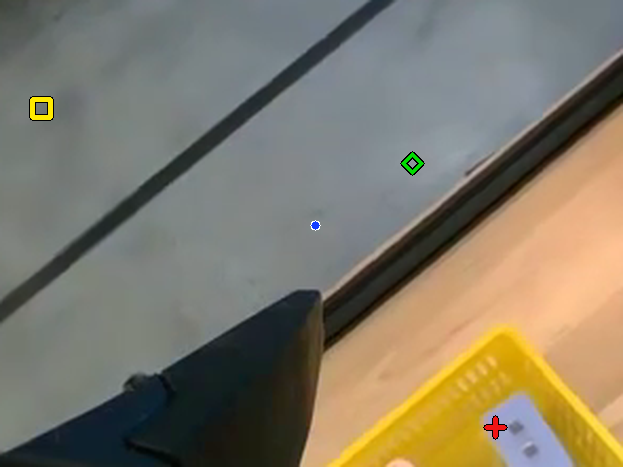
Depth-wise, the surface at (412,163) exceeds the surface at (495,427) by 1.26 metres.
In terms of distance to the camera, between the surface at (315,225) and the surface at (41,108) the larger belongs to the surface at (41,108).
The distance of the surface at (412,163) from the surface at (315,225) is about 0.27 metres.
